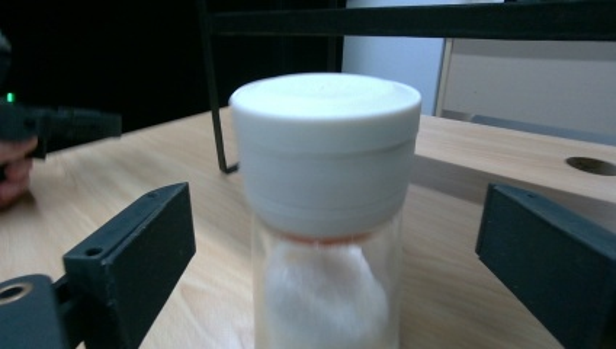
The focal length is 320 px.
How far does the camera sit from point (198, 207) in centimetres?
33.3

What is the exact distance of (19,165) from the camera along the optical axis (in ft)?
1.04

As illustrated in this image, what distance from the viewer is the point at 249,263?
25.9 cm

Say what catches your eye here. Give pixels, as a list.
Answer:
- jar [327, 159]

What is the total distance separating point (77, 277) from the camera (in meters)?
0.06

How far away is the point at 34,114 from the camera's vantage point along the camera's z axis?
298 millimetres
